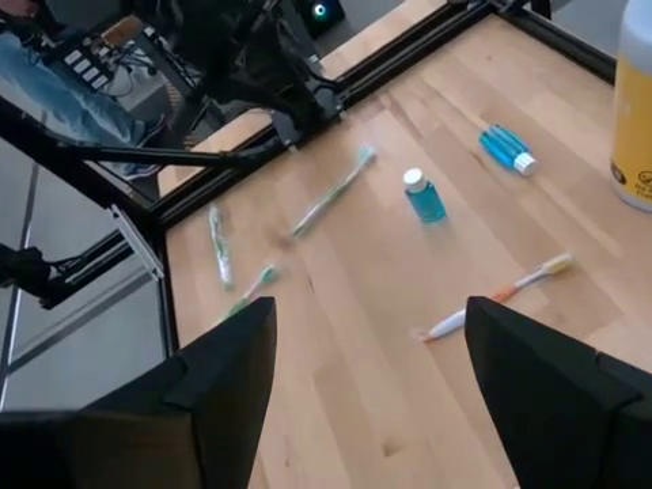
Determine the additional camera distance of the point at (x=637, y=232) over the point at (x=548, y=329). Give it in cm.
Answer:
37.6
Is the point at (x=572, y=276) nearer the camera than the point at (x=11, y=192) is? Return a boolean.
Answer:
true
The point at (x=19, y=185) — depth (cm)?
Answer:
353.4
Checking: how far is the point at (x=531, y=169) from my camera right now (cm)?
Answer:
55.5
Depth reading at the point at (x=538, y=425) (cm)?
Answer:
7.6
How far does the point at (x=548, y=329) sit from the point at (x=572, y=276) (cm)?
Answer:
44.5
Q: distance between the point at (x=538, y=425) and the point at (x=531, y=169) (cm)?
Answer:
54.5
